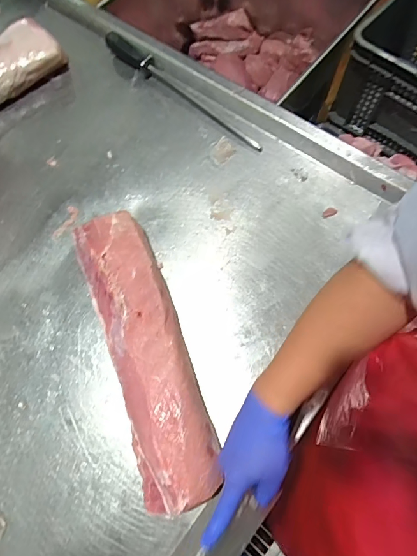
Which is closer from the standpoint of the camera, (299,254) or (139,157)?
(299,254)

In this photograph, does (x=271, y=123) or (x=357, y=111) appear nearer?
(x=271, y=123)

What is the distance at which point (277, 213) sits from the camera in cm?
64.3

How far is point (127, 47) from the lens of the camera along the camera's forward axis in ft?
2.392

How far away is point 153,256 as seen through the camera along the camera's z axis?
2.037 feet

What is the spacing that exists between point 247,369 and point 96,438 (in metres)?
0.254

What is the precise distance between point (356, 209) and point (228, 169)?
24.2 cm

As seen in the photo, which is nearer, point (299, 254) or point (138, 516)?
point (138, 516)

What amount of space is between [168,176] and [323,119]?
2.301 feet

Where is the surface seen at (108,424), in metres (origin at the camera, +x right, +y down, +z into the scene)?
(-0.155, 0.225, 0.553)

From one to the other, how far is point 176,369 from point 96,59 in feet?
2.233

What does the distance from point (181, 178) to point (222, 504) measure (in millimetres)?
525

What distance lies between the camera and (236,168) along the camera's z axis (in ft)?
2.217

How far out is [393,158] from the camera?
102.7 centimetres

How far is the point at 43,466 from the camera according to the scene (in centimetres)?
54.0

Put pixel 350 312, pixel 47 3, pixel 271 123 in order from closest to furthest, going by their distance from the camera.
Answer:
pixel 350 312 < pixel 271 123 < pixel 47 3

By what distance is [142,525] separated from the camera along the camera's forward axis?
19.69 inches

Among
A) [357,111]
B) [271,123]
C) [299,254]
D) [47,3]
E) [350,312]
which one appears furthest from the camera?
[357,111]

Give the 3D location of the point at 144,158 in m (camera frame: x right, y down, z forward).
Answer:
(-0.123, -0.230, 0.692)

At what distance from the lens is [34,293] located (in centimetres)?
62.9

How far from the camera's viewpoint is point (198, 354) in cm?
58.0

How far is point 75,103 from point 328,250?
0.588 metres

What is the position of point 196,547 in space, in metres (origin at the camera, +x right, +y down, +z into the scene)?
(-0.016, 0.367, 0.490)
